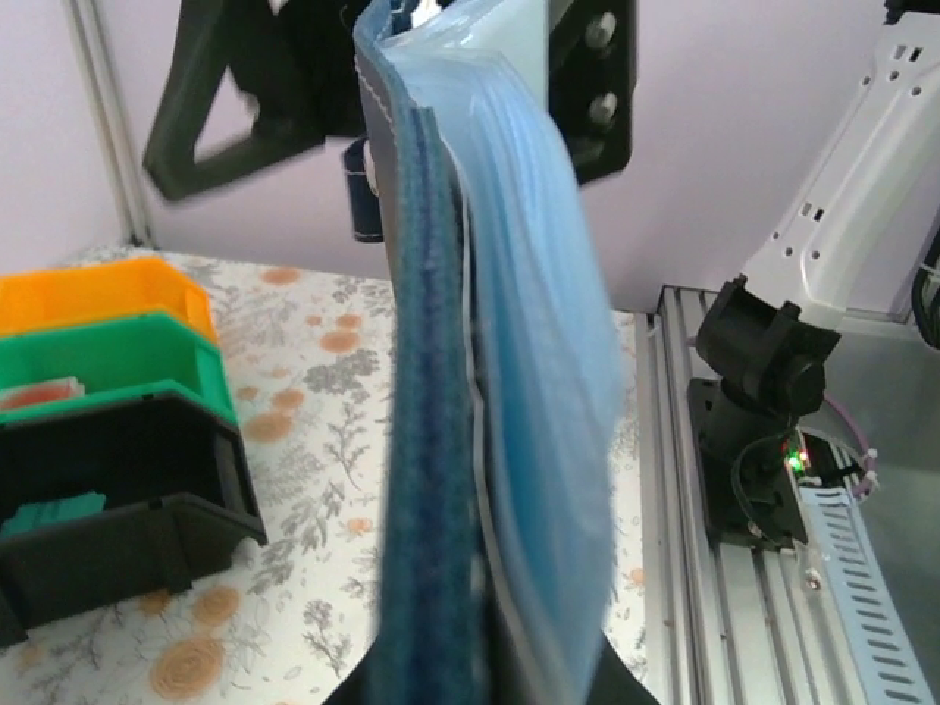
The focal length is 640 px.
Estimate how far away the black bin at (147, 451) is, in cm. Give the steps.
True span ≈ 12.9 cm
Edges: (48, 418), (85, 610)
Apparent span = √((85 − 48)² + (610 − 418)²) = 196 px
Depth = focal length × true span / apparent span = 640 × 12.9 / 196 = 42.1 cm
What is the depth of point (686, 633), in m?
0.401
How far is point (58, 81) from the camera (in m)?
0.731
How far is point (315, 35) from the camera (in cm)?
21.4
